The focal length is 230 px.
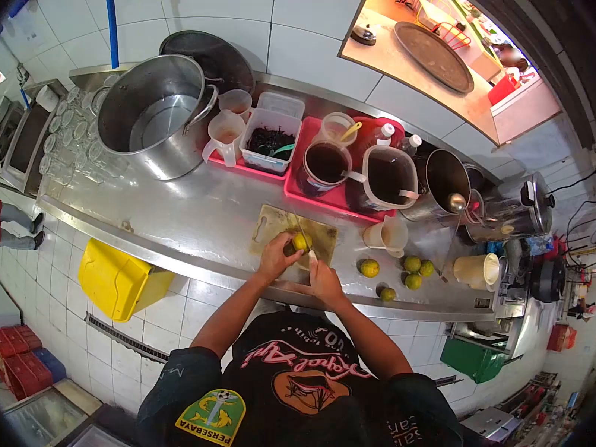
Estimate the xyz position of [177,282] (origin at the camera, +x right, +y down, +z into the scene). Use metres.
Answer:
(-0.801, 0.399, 1.337)

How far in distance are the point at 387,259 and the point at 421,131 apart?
0.45 m

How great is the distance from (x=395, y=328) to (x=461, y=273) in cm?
103.1

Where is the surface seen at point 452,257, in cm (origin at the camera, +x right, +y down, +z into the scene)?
(61.5, 13.8, 75.7)

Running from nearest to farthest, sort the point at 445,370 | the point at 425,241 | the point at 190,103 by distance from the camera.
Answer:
the point at 190,103
the point at 425,241
the point at 445,370

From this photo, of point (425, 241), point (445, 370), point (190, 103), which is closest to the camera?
point (190, 103)

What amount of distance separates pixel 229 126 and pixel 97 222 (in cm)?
57.6

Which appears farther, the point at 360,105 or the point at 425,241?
the point at 425,241

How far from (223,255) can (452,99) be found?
836 mm

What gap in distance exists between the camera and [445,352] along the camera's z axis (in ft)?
4.94

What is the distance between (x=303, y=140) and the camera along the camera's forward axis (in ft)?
2.26

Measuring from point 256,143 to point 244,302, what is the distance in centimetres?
45.0

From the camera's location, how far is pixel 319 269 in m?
0.57

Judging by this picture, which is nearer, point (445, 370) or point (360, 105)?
point (360, 105)

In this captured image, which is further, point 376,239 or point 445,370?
point 445,370

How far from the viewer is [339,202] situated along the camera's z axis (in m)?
0.71

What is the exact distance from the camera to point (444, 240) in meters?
0.76

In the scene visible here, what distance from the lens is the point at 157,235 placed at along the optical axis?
61.0 cm

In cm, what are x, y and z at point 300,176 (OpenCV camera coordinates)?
(0.8, -14.0, 67.1)

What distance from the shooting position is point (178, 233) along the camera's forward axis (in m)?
0.63

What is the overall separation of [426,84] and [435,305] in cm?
75.7

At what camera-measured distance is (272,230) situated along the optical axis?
66.0 centimetres

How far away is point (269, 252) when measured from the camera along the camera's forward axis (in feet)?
1.94
